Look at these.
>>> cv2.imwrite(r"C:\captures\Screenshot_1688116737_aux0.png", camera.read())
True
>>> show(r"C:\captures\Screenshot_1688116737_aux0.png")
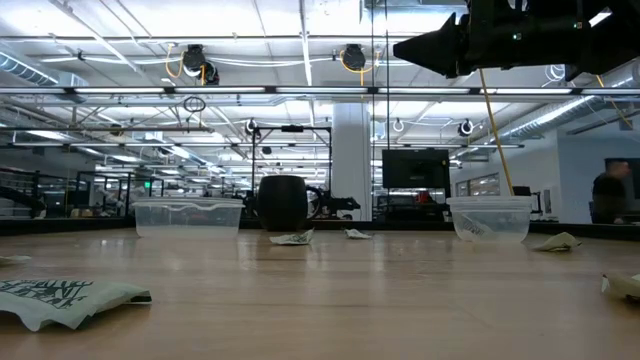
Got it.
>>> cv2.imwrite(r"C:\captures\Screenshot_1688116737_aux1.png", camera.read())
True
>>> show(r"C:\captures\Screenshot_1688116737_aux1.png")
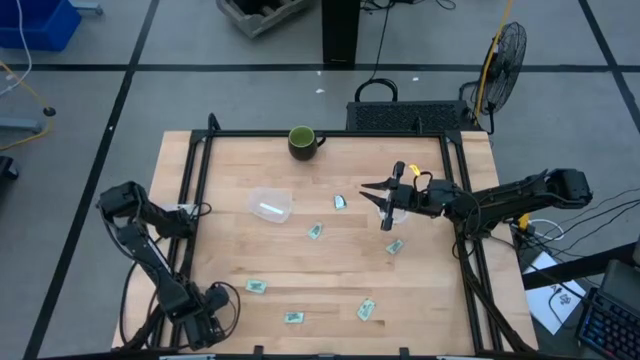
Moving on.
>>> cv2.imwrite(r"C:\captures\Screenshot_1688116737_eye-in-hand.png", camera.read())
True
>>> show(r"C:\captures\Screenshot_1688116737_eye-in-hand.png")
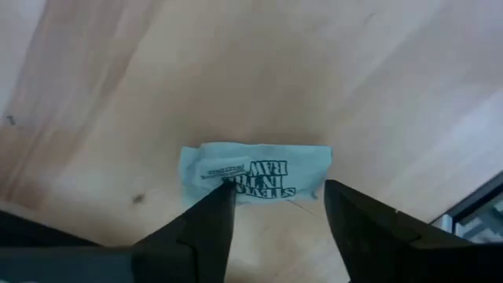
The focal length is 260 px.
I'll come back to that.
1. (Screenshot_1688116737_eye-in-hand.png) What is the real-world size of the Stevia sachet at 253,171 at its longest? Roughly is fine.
6 cm
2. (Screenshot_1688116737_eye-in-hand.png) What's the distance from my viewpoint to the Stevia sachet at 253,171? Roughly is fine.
10 cm
